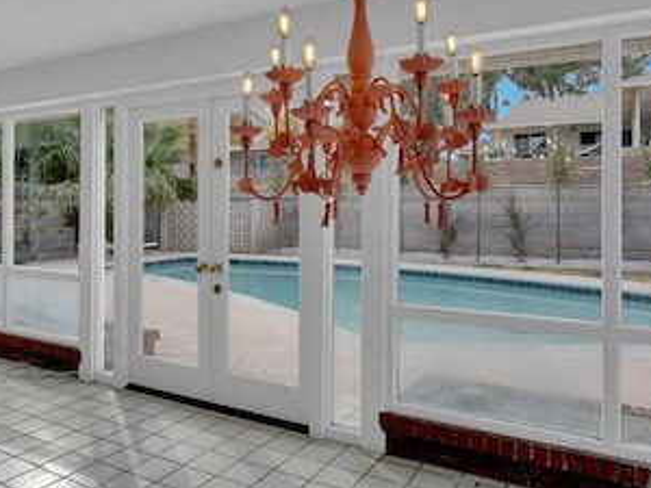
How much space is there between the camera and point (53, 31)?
3884 mm

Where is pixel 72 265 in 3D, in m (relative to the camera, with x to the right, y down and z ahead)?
(-2.20, 0.18, 5.03)

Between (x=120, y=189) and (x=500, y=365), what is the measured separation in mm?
2974

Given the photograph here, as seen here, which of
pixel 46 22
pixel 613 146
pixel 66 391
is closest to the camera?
pixel 613 146

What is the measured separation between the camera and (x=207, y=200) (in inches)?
166

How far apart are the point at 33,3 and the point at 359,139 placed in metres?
2.65

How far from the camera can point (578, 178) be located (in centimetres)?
322

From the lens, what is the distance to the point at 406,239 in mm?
3576

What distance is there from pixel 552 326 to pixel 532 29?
59.3 inches

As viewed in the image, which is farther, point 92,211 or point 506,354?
point 92,211

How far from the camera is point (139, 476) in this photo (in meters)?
3.12

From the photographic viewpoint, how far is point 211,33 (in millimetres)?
3868

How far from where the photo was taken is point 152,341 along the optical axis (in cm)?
452

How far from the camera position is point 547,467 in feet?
10.4

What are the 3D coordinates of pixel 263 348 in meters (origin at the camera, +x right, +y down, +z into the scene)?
(-0.43, 0.69, 4.06)

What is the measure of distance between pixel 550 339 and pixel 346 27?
203 centimetres

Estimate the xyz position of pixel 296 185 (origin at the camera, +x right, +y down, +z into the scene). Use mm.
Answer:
(-105, -198, 1972)

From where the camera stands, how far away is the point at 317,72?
3727 millimetres

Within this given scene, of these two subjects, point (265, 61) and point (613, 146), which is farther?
point (265, 61)

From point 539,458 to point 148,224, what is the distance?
300 centimetres

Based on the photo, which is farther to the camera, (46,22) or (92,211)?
(92,211)

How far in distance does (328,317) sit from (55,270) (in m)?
2.74

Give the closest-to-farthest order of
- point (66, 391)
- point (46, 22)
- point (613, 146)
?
point (613, 146)
point (46, 22)
point (66, 391)
